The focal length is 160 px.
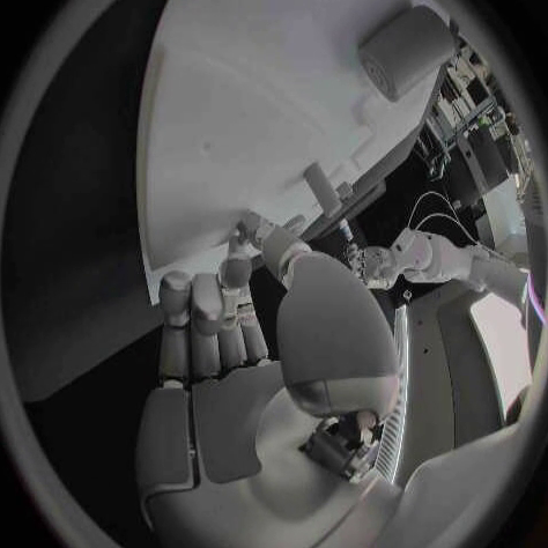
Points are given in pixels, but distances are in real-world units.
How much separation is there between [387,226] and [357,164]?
280.6cm

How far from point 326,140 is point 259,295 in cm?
66.0

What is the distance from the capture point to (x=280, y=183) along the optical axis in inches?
4.86

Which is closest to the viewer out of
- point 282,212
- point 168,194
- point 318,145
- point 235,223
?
point 168,194

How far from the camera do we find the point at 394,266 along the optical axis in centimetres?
31.0

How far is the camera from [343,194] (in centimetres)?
23.3

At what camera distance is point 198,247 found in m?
0.121

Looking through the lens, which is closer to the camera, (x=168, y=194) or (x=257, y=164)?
(x=168, y=194)

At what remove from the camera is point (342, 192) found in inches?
9.12

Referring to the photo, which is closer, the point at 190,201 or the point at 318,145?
the point at 190,201

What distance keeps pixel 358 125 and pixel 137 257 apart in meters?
0.212

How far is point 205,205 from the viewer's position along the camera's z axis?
83mm

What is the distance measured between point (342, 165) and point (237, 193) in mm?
156

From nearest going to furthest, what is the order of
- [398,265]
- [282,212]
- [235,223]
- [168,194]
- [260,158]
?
[168,194]
[260,158]
[235,223]
[282,212]
[398,265]

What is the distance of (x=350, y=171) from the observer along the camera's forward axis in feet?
0.708

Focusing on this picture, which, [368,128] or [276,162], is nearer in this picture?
[276,162]

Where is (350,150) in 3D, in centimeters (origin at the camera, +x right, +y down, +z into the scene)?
(8.9, -11.3, 14.4)

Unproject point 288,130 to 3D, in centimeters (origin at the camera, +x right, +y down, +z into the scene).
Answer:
(0.8, -6.5, 7.2)

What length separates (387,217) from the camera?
223.2 centimetres

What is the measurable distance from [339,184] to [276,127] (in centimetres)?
21.0

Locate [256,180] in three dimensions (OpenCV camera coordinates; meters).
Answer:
(-0.012, -0.051, 0.098)

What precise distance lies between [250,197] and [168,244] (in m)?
0.065

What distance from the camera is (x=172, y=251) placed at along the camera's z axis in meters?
0.095
